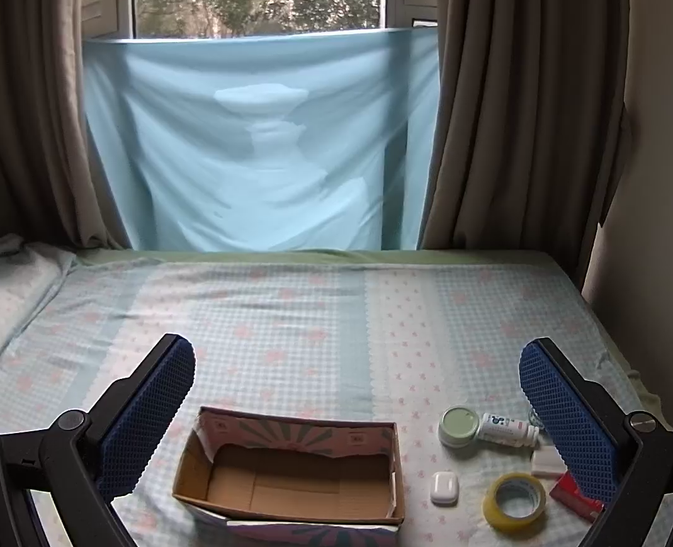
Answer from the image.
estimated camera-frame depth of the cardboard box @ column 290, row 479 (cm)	58.4
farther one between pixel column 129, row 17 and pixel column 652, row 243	pixel column 129, row 17
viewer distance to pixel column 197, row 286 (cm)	104.7
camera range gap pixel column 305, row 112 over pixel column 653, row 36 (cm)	50.1
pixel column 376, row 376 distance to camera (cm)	77.7
